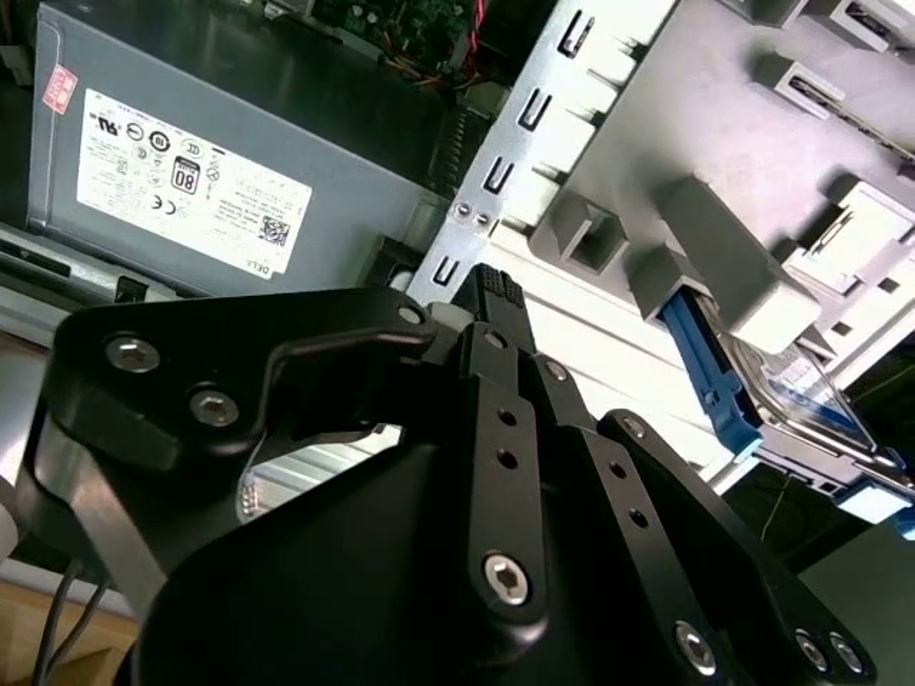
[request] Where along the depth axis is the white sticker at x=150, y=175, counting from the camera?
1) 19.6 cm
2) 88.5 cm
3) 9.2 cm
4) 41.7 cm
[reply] 1)
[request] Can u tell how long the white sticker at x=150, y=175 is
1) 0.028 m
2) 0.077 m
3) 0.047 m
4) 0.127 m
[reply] 2)
